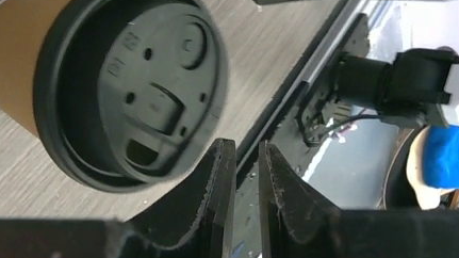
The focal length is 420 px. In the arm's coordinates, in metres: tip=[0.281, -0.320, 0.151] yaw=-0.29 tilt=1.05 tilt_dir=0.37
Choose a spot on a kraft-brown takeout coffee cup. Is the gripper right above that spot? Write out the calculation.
Kraft-brown takeout coffee cup: pixel (110, 68)
Where the gripper would land: (173, 126)
Error right in the picture: about -0.028 m
Error up in the picture: about 0.029 m
Picture right, in the arm's axes = (cos(yaw), sin(yaw)) = (cos(-0.29), sin(-0.29)) = (0.958, -0.286)
Picture up, in the arm's axes = (-sin(yaw), cos(yaw)) = (0.286, 0.958)
Move = error right * picture right + error up * picture up = -0.028 * (0.958, -0.286) + 0.029 * (0.286, 0.958) = (-0.019, 0.036) m
New position = tip + move = (0.281, -0.320) + (-0.019, 0.036) = (0.262, -0.284) m
Length of the move = sqrt((-0.019)^2 + 0.036^2) = 0.041 m
Lined up (within 0.02 m)? 0.041 >= 0.02, so no
